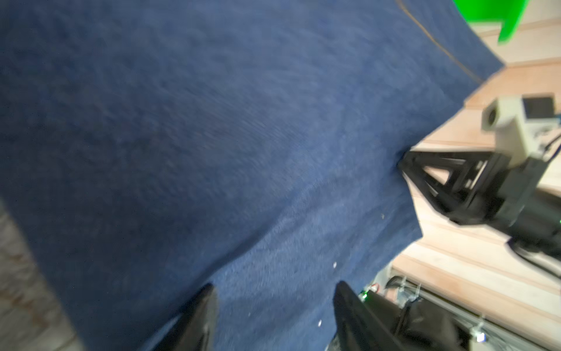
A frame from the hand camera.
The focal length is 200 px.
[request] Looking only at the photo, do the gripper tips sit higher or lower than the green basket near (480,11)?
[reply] lower
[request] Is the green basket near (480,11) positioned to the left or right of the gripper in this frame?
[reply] right
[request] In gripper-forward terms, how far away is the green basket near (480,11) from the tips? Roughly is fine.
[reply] approximately 6 in
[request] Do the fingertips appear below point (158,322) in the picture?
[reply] no
